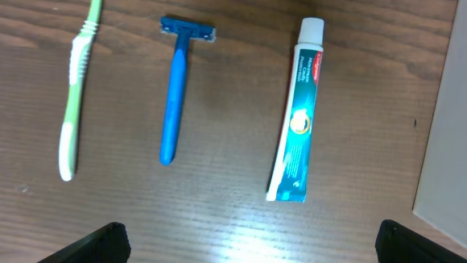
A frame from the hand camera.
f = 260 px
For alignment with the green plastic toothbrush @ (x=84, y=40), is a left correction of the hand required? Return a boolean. True
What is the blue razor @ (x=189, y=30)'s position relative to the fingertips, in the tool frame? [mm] left: 42, up: 62 and forward: 142
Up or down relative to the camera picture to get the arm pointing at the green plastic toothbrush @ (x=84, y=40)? up
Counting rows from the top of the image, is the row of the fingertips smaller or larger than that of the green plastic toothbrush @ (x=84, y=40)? Larger
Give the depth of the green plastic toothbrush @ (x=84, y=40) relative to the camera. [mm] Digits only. 199
